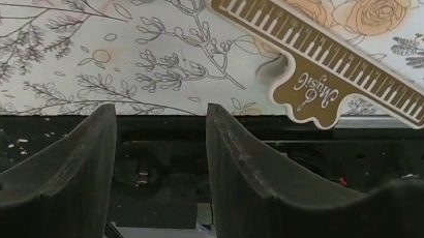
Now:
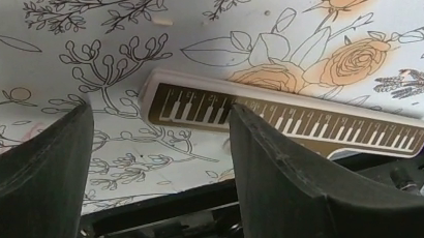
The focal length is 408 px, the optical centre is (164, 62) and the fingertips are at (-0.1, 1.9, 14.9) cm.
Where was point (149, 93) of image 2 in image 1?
out of view
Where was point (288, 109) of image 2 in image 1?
[319, 36]
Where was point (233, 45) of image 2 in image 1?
out of view
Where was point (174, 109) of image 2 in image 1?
[232, 2]
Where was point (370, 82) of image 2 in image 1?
[389, 39]
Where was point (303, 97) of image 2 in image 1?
[332, 34]
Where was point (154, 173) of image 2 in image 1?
[189, 84]
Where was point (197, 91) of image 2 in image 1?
out of view
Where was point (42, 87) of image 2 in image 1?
out of view
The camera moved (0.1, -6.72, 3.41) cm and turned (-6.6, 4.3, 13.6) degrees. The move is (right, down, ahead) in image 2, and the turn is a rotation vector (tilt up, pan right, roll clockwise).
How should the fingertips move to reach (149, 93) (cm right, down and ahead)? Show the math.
In image 1: out of view, so can't triangulate
Estimated depth ≈ 14.0 cm
Right of the camera = (x - centre x) · depth / focal length = (149 - 164) · 14.0 / 408 = -0.5 cm
Down from the camera = (y - centre y) · depth / focal length = (93 - 62) · 14.0 / 408 = 1.1 cm
Offset = (right, down, depth) - fingertips = (-0.5, 1.1, 14.0) - (-0.1, 1.9, 14.9) = (-0.4, -0.8, -0.9) cm
Between the fingers? maybe
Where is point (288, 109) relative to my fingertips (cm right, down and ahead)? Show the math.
In image 1: (319, 36)
Lens distortion: small
Without the rotation = (319, 36) rotated by (6.6, -4.3, -13.6) degrees = (272, -42)
Shift in y = -42 - 109 = -151 px
Pixels from centre = -42 - 62 = -104 px
Depth = (focal length · move down - pixels from centre · move ahead) / shift = (408 · (-6.72) - (-104) · 3.41) / (-151) = (-2741.76 - (-354.64)) / (-151) = -2387.12 / (-151) = 15.8 cm
Right of the camera = (x - centre x) · depth / focal length = (288 - 164) · 15.8 / 408 = 4.8 cm
Down from the camera = (y - centre y) · depth / focal length = (109 - 62) · 15.8 / 408 = 1.8 cm
Offset = (right, down, depth) - fingertips = (4.8, 1.8, 15.8) - (-0.1, 1.9, 14.9) = (4.9, -0.1, 0.9) cm
Between the fingers? maybe
